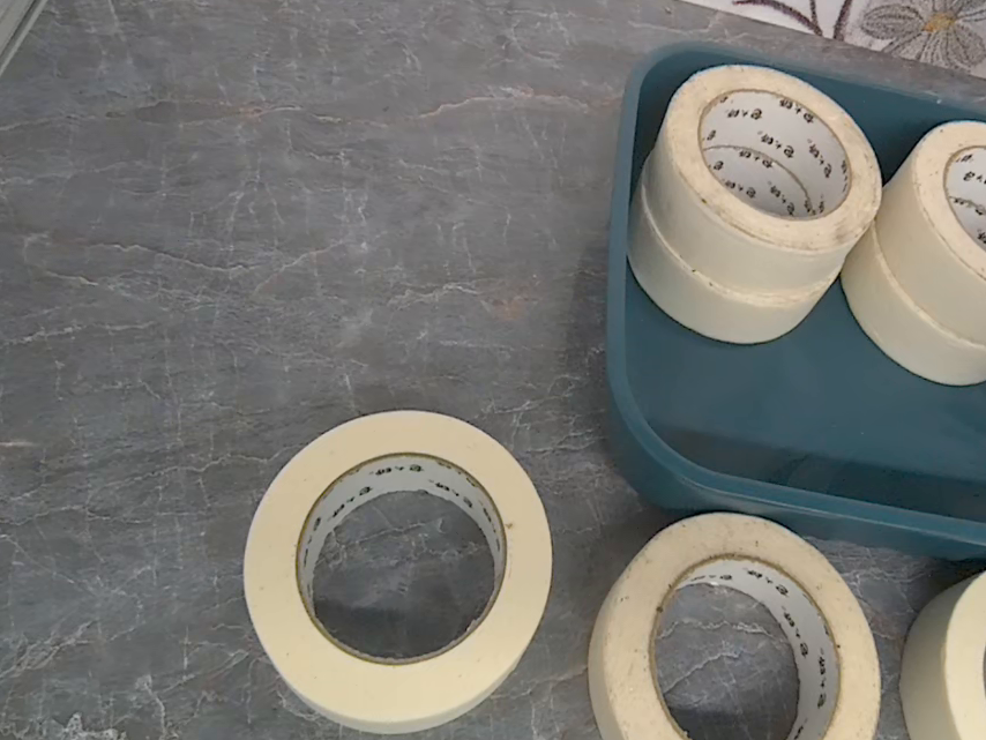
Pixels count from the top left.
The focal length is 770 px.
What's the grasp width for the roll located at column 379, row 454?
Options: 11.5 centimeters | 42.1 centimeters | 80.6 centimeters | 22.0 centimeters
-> 11.5 centimeters
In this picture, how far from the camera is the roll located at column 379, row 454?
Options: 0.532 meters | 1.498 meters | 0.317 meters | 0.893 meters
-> 0.317 meters
